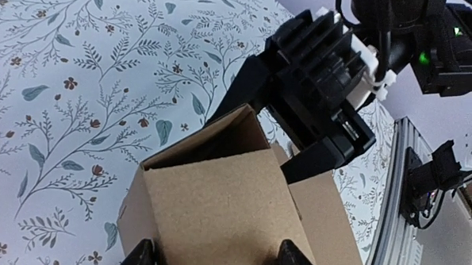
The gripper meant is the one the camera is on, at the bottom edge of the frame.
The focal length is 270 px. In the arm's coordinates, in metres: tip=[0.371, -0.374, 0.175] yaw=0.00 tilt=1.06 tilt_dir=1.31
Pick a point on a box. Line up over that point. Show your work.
Box: pixel (213, 201)
Spot straight below the gripper: (216, 255)
Error right in the picture ~ -0.004 m
Error up in the picture ~ 0.020 m
Picture right, in the arm's axes = (cos(yaw), sin(yaw)) = (cos(0.00), sin(0.00)) = (1.000, 0.000)
Picture up, in the arm's axes = (-sin(yaw), cos(yaw)) = (0.000, 1.000)
Move = error right * picture right + error up * picture up = -0.004 * (1.000, 0.000) + 0.020 * (0.000, 1.000) = (-0.004, 0.020) m
Target = tip + move = (0.371, -0.374) + (-0.004, 0.020) = (0.367, -0.354) m
Distance to move = sqrt((-0.004)**2 + 0.020**2) = 0.02040 m
Lined up to begin with (within 0.02 m)? 0.02040 >= 0.02, so no
